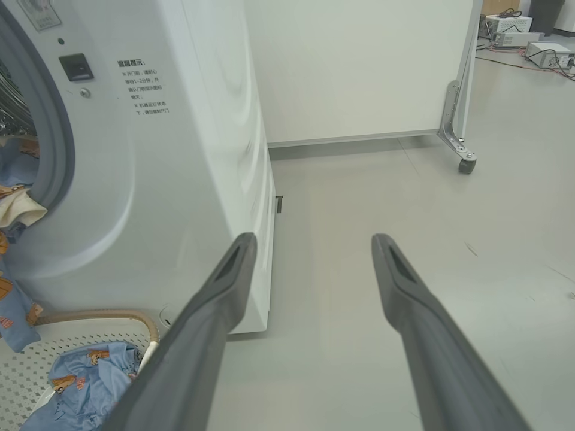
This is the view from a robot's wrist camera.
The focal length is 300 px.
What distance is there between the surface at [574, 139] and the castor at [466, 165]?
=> 46.4 cm or so.
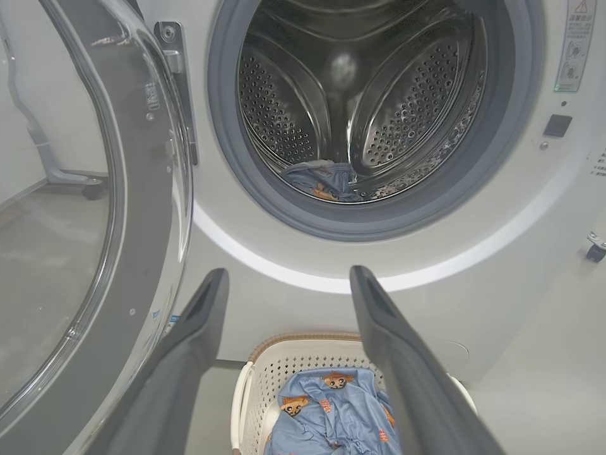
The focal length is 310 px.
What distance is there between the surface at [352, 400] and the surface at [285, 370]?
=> 10.4 cm or so.
